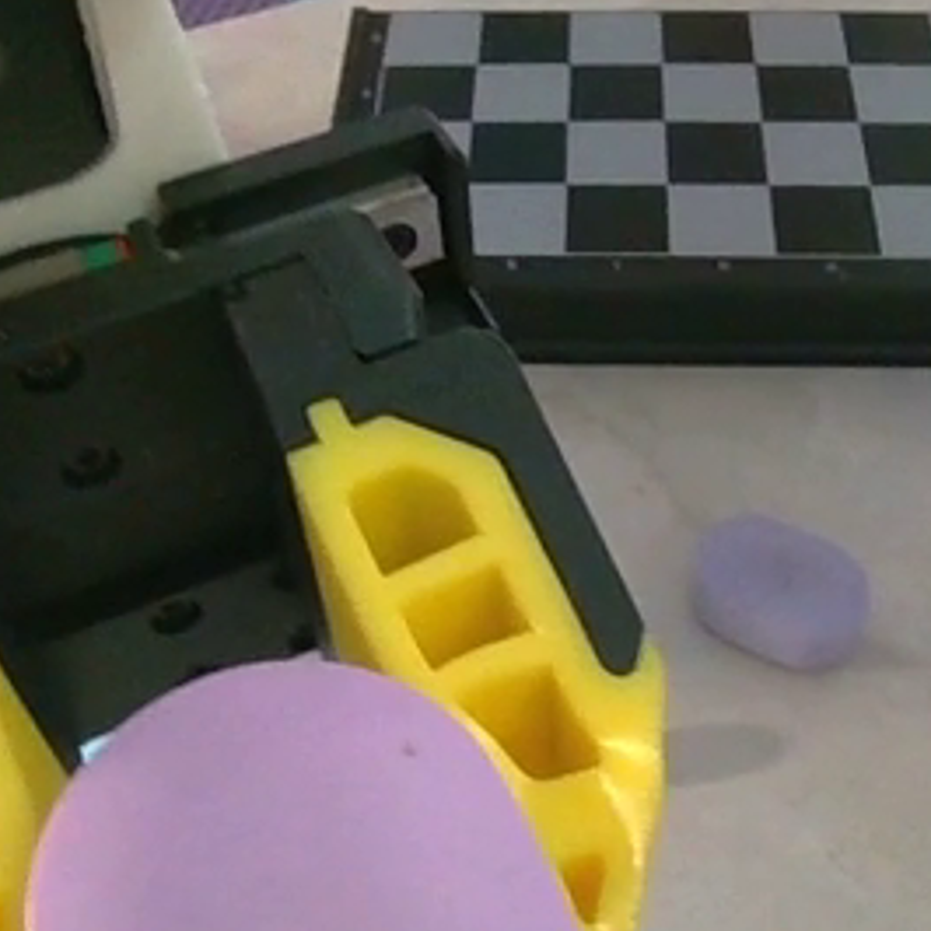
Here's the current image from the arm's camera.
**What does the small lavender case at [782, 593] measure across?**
6 cm

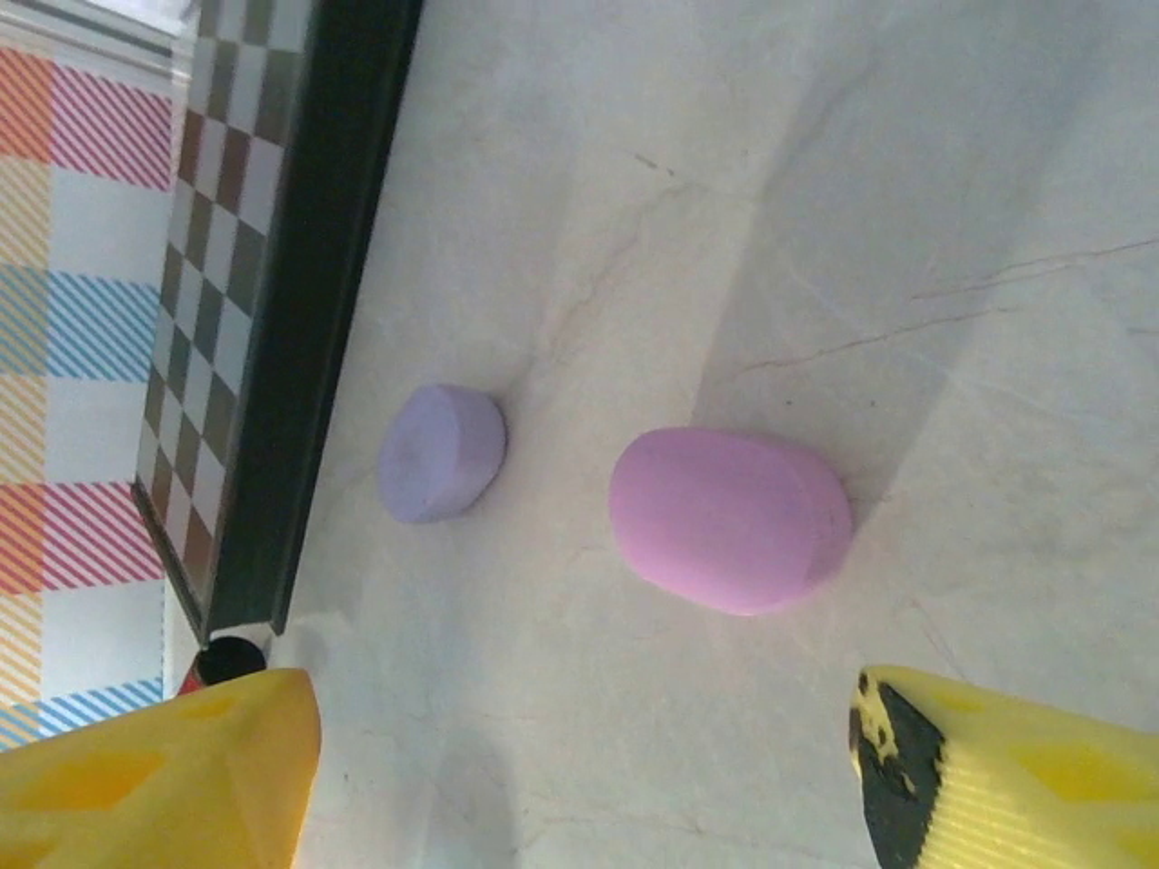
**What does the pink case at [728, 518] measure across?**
4 cm

